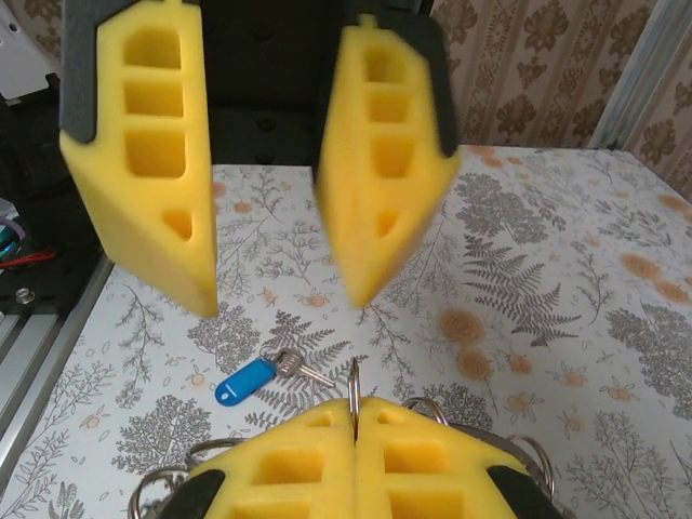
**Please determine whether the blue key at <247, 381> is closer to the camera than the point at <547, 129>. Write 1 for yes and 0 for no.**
1

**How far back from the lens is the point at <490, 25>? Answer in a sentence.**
The point at <490, 25> lies at roughly 62.0 centimetres from the camera.

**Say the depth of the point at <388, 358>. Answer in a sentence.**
The camera sees the point at <388, 358> at a depth of 34.5 centimetres.

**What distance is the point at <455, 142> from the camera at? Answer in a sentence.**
From the viewpoint of this photo, the point at <455, 142> is 9.8 centimetres away.

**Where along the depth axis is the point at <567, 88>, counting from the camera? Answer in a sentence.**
The distance between the lens and the point at <567, 88> is 69.3 centimetres.

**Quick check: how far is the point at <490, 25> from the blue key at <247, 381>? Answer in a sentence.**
The segment joining the point at <490, 25> and the blue key at <247, 381> has a length of 60.6 centimetres.

